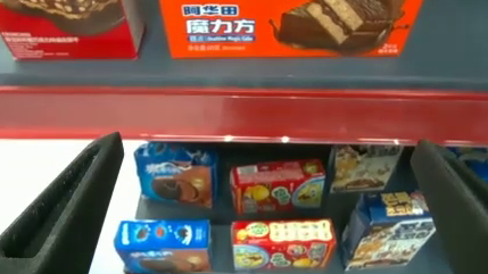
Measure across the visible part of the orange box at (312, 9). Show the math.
Physical size ≈ 16.2 cm
Endpoints: (162, 9), (419, 9)
Size in the image = 419 − 162 = 257 px
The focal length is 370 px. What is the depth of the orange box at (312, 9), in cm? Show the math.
Distance = focal length × physical size / size in the image = 370 × 16.2 / 257 = 23.3 cm
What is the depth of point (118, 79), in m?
0.250
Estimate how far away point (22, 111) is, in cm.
25.6
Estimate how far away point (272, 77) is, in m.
0.249
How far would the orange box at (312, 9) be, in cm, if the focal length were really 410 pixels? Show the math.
Distance = focal length × physical size / size in the image = 410 × 16.2 / 257 = 25.8 cm
